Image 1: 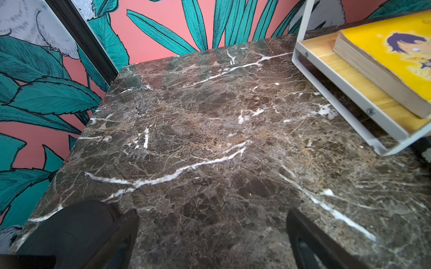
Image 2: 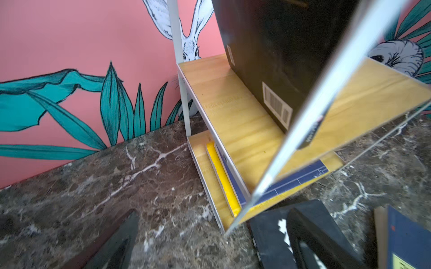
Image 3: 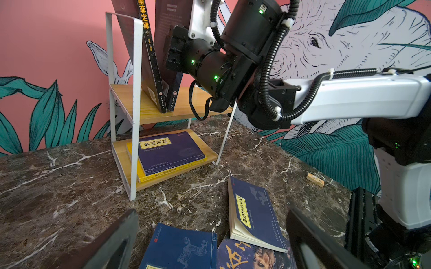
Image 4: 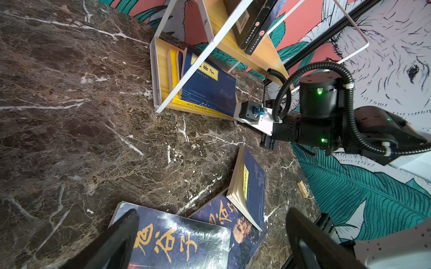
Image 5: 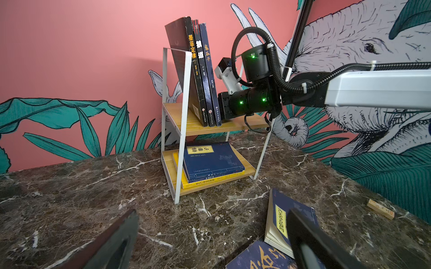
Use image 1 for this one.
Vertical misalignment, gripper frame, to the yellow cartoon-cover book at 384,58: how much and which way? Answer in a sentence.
Moving 0.078 meters up aligns it.
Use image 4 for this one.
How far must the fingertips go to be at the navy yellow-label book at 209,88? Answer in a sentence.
It's 0.342 meters.
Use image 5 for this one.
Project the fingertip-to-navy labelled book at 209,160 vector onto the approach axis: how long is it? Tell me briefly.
0.332 meters.
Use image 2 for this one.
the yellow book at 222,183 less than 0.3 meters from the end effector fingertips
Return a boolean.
true
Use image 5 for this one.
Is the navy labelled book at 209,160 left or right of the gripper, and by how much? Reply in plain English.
0.002 meters to the right to line up with the navy labelled book at 209,160.
